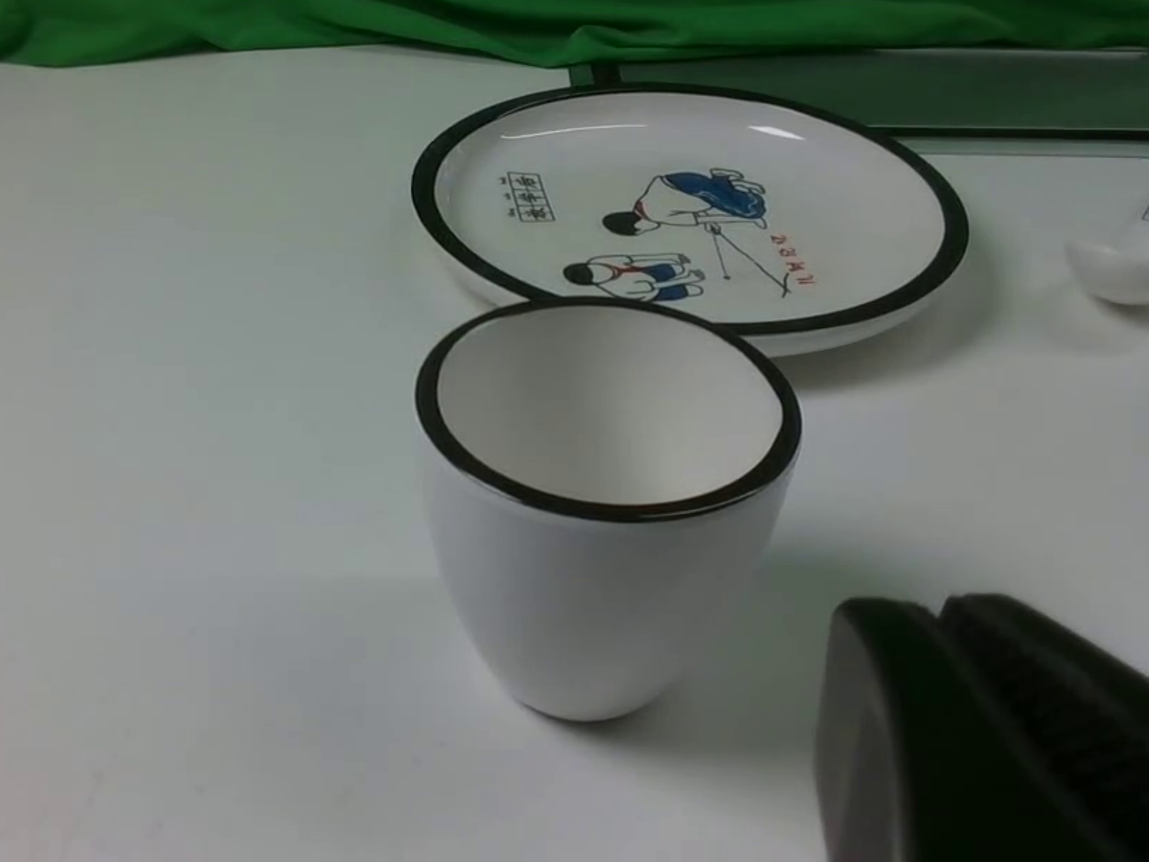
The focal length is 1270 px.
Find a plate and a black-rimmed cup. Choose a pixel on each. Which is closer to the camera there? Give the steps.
Plate: at (711, 202), depth ~ 48.2 cm
Black-rimmed cup: at (611, 423), depth ~ 29.5 cm
Comparison: 29.5 < 48.2
Closer to the camera: black-rimmed cup
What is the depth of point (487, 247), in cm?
45.1
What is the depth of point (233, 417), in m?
0.382
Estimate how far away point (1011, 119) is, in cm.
55.7
